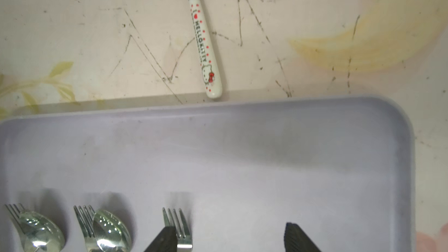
The fork @ (184, 246) sideways from the fingers: how far?
1: right: 4.3 cm
2: left: 4.3 cm
2
find the forward offset of the fork @ (184, 246) from the fingertips along the tool axis
1: 2.7 cm
2: 8.5 cm
3: 4.8 cm
4: 15.2 cm
3
Please report the up or down distance, in the wrist camera image, between the gripper's pointing line and the fork @ (184, 246).
1: up: 8.1 cm
2: down: 8.1 cm
2
